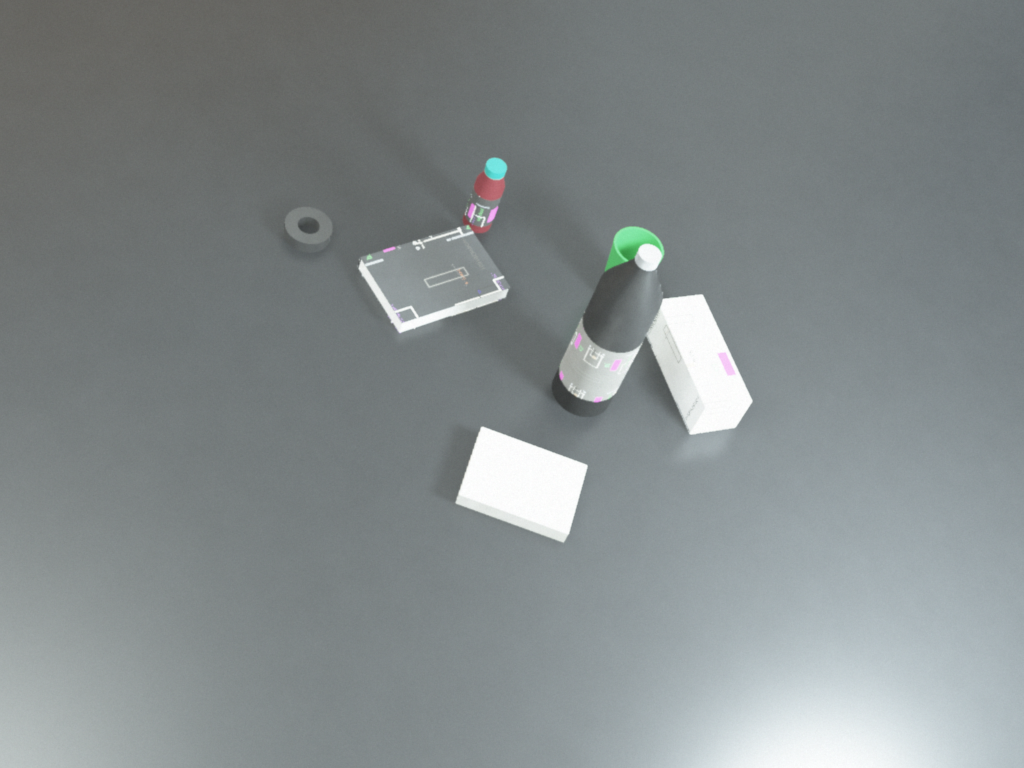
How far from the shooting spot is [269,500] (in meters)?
2.066

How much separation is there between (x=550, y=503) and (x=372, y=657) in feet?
1.078

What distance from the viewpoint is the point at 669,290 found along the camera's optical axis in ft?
8.032

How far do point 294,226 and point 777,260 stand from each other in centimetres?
76.6

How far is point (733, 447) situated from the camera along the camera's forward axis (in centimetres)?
230.5

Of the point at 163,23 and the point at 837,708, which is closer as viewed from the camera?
the point at 837,708

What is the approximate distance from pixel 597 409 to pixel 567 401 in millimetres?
44

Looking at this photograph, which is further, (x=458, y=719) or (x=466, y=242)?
(x=466, y=242)

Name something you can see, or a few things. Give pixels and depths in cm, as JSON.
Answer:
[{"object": "bottle", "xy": [485, 196], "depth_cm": 235.3}]

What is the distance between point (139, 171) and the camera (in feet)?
7.622

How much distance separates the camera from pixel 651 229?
2512mm

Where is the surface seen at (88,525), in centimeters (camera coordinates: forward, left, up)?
(198.2, 52.0, -17.4)

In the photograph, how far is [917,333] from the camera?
2.527 metres

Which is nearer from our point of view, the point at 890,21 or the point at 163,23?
the point at 163,23

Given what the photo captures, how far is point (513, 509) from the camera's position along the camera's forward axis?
2122 mm

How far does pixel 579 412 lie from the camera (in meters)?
2.261

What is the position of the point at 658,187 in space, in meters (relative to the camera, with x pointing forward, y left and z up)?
(2.570, -0.233, 0.313)

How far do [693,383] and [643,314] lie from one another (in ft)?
0.720
